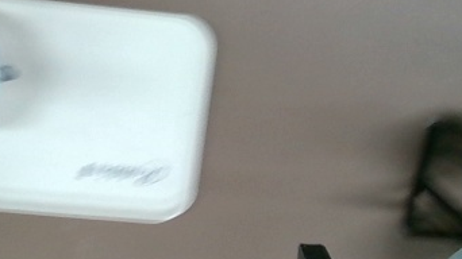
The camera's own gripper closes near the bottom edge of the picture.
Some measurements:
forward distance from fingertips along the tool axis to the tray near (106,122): 37.0 cm.
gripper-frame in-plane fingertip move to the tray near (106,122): Left: 6.4 cm / down: 3.5 cm.
